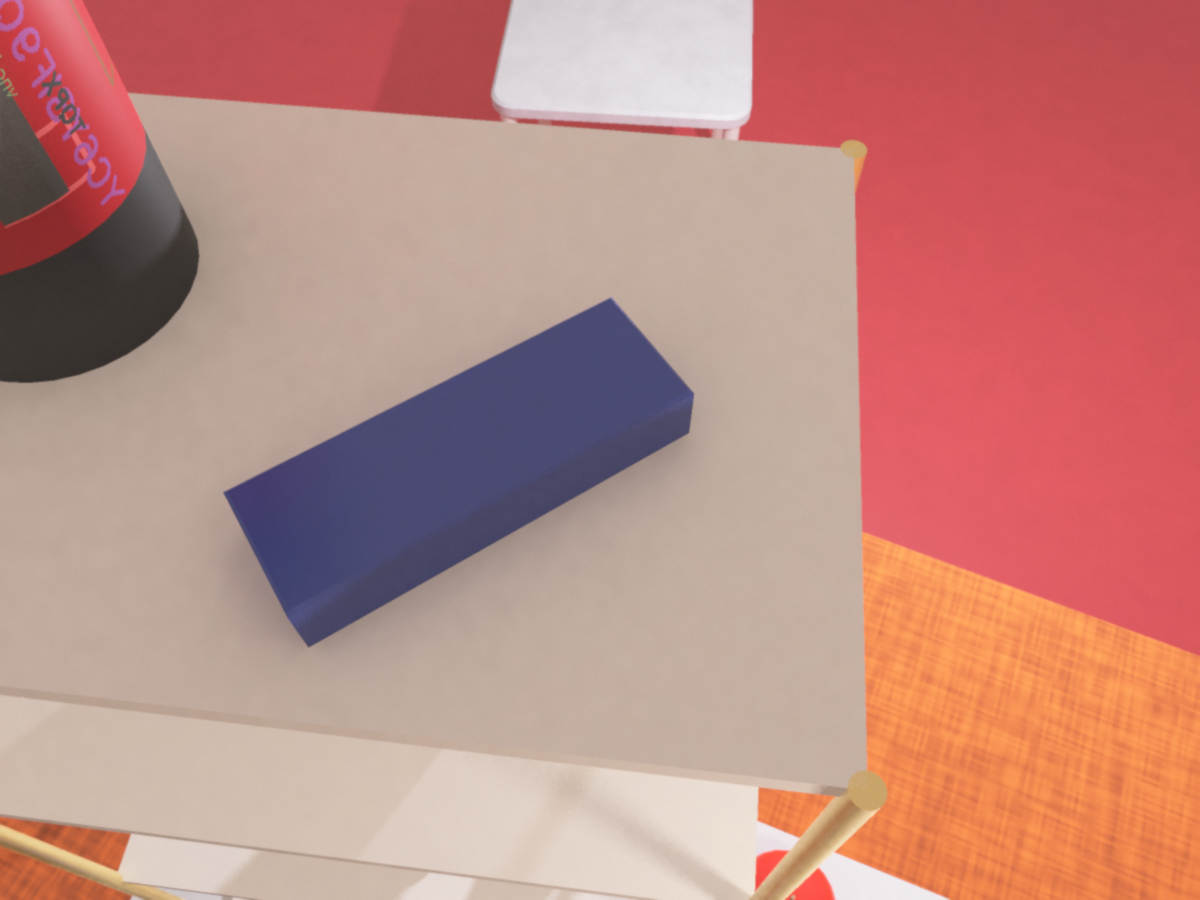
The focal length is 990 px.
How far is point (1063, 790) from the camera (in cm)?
76.6
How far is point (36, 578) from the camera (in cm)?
23.6
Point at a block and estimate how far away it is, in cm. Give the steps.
Pixel: (458, 467)
Opposite edges: (264, 570), (668, 363)
Apparent span = sqrt((668 - 264)^2 + (570 - 363)^2) = 454 px
Real span ≈ 10.5 cm
Depth = focal length * real span / apparent span = 990 * 10.5 / 454 = 22.9 cm
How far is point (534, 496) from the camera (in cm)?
23.3
